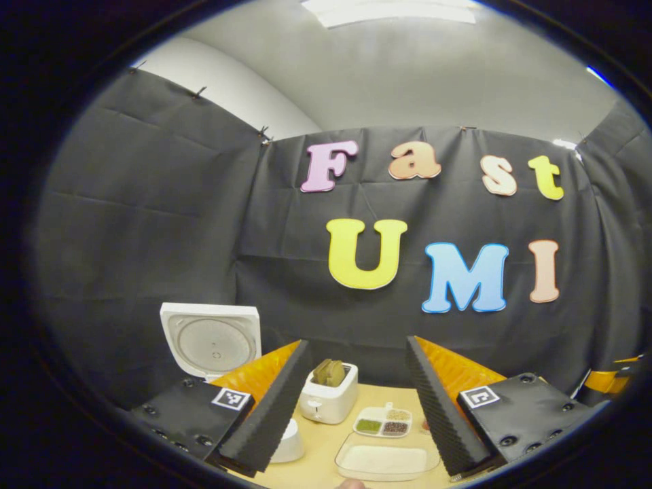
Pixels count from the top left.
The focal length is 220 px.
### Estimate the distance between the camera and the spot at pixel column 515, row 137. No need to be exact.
About 69 cm.

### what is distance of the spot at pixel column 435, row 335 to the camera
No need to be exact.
About 72 cm.

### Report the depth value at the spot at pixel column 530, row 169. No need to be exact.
About 65 cm.

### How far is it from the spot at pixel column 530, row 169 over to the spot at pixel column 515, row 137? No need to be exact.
About 24 cm.

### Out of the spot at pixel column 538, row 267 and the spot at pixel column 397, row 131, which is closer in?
The spot at pixel column 538, row 267.

